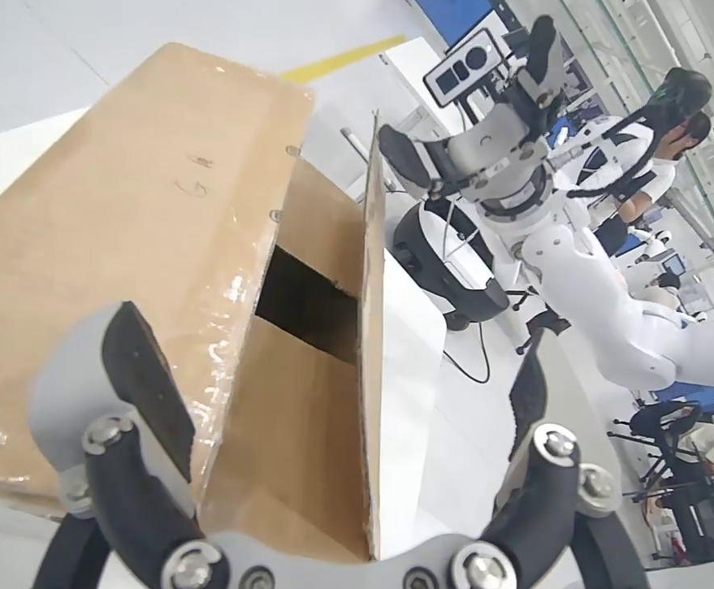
### From the camera's point of view, is the surface at 300,57 more than 2 meters away? (yes/no)
Yes.

### Give me the depth of the surface at 331,171. (in meters)
2.143

### Relative to the camera, is the surface at 13,96 nearer than the surface at 130,266? (yes/no)
No.

### What's the camera's distance to the surface at 171,236 (meters)?
0.192

### From this vantage point, how far off is the surface at 15,91 (meters)?
1.004

### please estimate depth for the surface at 685,45
(in meters)
4.710

